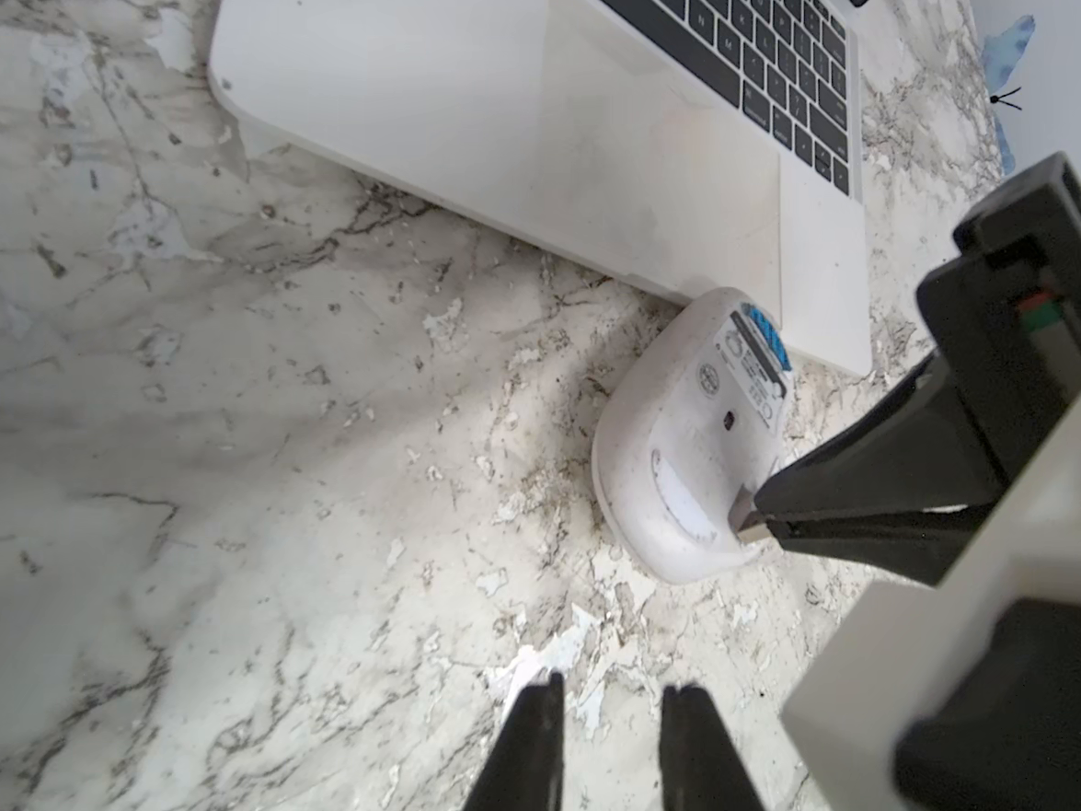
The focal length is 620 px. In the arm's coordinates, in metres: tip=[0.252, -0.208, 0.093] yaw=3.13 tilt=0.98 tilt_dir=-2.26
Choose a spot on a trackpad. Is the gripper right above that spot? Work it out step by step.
Trackpad: at (654, 185)
Spot straight below the gripper: (611, 714)
Error right in the image ≈ 0.087 m
Error up in the image ≈ 0.142 m
Image right, in the arm's axes = (cos(yaw), sin(yaw)) = (cos(3.13), sin(3.13)) = (-1.000, 0.012)
Image up, in the arm's axes = (-sin(yaw), cos(yaw)) = (-0.012, -1.000)
Move = error right * image right + error up * image up = 0.087 * (-1.000, 0.012) + 0.142 * (-0.012, -1.000) = (-0.089, -0.141) m
New position = tip + move = (0.252, -0.208) + (-0.089, -0.141) = (0.163, -0.349) m
Distance to move = sqrt((-0.089)^2 + (-0.141)^2) = 0.167 m
Lined up (within 0.02 m)? 0.167 >= 0.02, so no
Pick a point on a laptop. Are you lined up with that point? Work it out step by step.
Laptop: at (538, 13)
Spot straight below the gripper: (611, 714)
Error right in the image ≈ 0.032 m (measured in the arm's xy plane; from this camera angle, the point appears left of the landing spot)
Error up in the image ≈ 0.180 m
Image right, in the arm's axes = (cos(yaw), sin(yaw)) = (cos(3.13), sin(3.13)) = (-1.000, 0.012)
Image up, in the arm's axes = (-sin(yaw), cos(yaw)) = (-0.012, -1.000)
Move = error right * image right + error up * image up = 0.032 * (-1.000, 0.012) + 0.180 * (-0.012, -1.000) = (-0.034, -0.180) m
New position = tip + move = (0.252, -0.208) + (-0.034, -0.180) = (0.218, -0.388) m
Distance to move = sqrt((-0.034)^2 + (-0.180)^2) = 0.183 m
Lined up (within 0.02 m)? 0.183 >= 0.02, so no
